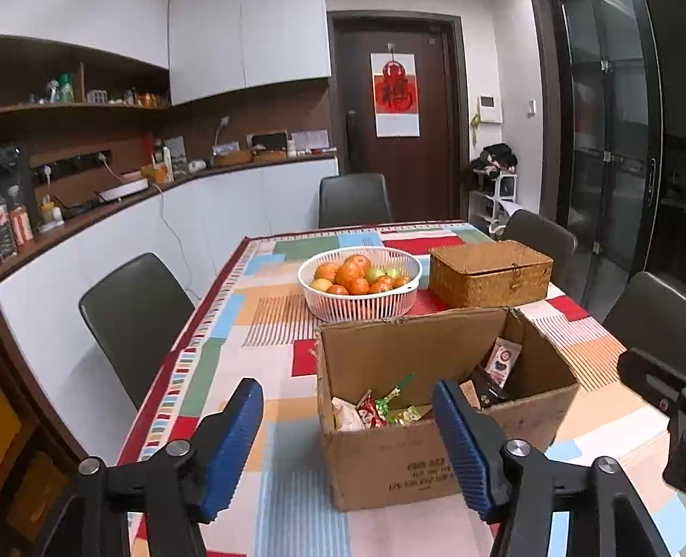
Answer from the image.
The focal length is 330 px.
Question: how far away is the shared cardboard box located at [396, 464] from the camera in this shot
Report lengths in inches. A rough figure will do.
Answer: Around 9 inches.

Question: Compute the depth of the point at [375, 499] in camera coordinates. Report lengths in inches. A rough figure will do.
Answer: Around 10 inches.

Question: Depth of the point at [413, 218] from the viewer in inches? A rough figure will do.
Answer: Around 100 inches.

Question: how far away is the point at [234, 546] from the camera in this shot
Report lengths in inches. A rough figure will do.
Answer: Around 9 inches.

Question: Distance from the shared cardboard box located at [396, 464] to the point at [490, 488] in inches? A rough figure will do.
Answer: Around 8 inches.

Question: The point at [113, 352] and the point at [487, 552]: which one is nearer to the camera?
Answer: The point at [487, 552].

